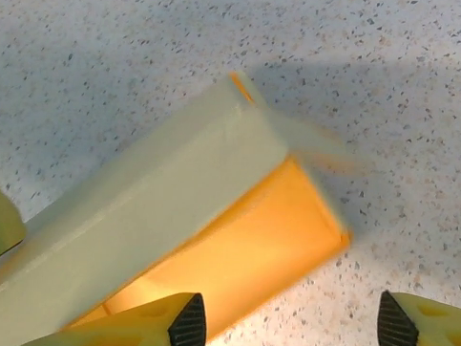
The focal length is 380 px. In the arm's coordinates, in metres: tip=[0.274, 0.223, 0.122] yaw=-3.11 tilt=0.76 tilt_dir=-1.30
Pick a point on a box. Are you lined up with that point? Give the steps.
Box: at (239, 256)
Where the gripper would land if it went straight down: (337, 295)
Offset right in the picture ~ -0.054 m
Offset up in the picture ~ 0.021 m
Picture right, in the arm's axes = (cos(yaw), sin(yaw)) = (cos(-3.11), sin(-3.11)) = (-1.000, -0.032)
Picture up, in the arm's axes = (-sin(yaw), cos(yaw)) = (0.032, -1.000)
Move = offset right * picture right + offset up * picture up = -0.054 * (-1.000, -0.032) + 0.021 * (0.032, -1.000) = (0.055, -0.019) m
Target = tip + move = (0.274, 0.223) + (0.055, -0.019) = (0.329, 0.204) m
Length of the move = sqrt(0.055**2 + (-0.019)**2) = 0.058 m
Lined up (within 0.02 m)? 0.058 >= 0.02, so no
